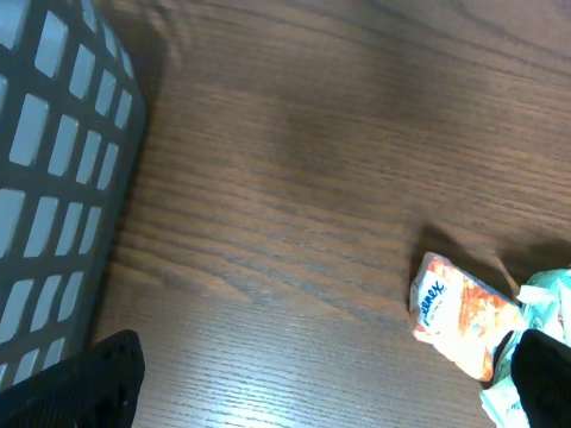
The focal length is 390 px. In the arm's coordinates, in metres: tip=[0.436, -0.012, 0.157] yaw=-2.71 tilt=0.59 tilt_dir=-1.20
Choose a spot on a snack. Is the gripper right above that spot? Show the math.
Snack: at (464, 316)
Where the gripper would land: (316, 298)
Offset right in the picture: about 0.084 m
Offset up in the picture: about -0.007 m
Picture right, in the arm's axes = (cos(yaw), sin(yaw)) = (cos(-2.71), sin(-2.71)) = (-0.908, -0.418)
Picture up, in the arm's axes = (-sin(yaw), cos(yaw)) = (0.418, -0.908)
Move = offset right * picture right + offset up * picture up = 0.084 * (-0.908, -0.418) + (-0.007) * (0.418, -0.908) = (-0.079, -0.029) m
New position = tip + move = (0.436, -0.012) + (-0.079, -0.029) = (0.357, -0.041) m
Distance to move = sqrt((-0.079)^2 + (-0.029)^2) = 0.084 m
Lined up (within 0.02 m)? 0.084 >= 0.02, so no
